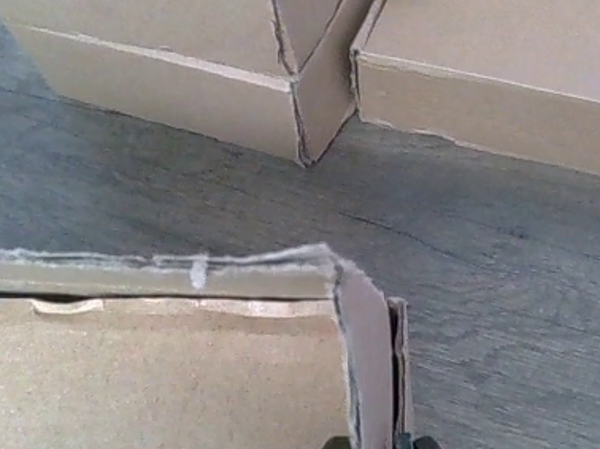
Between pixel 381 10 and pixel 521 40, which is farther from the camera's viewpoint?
pixel 381 10

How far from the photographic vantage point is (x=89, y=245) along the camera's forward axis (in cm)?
35.6

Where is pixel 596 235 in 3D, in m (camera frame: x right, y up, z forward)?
(0.154, -0.006, 0.307)

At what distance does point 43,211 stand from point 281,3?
19.1cm

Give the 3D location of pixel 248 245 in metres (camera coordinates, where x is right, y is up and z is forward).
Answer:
(-0.027, -0.011, 0.339)

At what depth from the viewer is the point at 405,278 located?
12.31 inches

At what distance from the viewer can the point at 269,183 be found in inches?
14.12

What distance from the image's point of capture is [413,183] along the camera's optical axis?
0.343 metres

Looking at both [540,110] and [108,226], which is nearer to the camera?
[540,110]

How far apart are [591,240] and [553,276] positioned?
0.030 m

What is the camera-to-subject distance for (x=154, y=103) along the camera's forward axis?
379 mm

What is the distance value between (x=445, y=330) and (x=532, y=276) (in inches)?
2.10

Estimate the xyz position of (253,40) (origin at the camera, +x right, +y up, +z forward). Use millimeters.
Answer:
(-21, 86, 296)

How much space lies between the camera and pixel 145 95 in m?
0.375

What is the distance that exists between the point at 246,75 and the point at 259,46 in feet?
0.074

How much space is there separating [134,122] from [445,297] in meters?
0.222

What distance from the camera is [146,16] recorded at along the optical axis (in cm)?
31.3

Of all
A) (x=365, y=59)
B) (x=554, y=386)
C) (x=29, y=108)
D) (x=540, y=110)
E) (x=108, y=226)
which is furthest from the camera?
(x=29, y=108)

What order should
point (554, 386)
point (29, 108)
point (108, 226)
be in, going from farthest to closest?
point (29, 108) → point (108, 226) → point (554, 386)

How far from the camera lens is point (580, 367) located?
0.274 m

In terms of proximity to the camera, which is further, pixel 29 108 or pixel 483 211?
pixel 29 108

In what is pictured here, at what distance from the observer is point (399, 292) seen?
309 mm

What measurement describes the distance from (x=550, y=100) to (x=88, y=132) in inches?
10.78
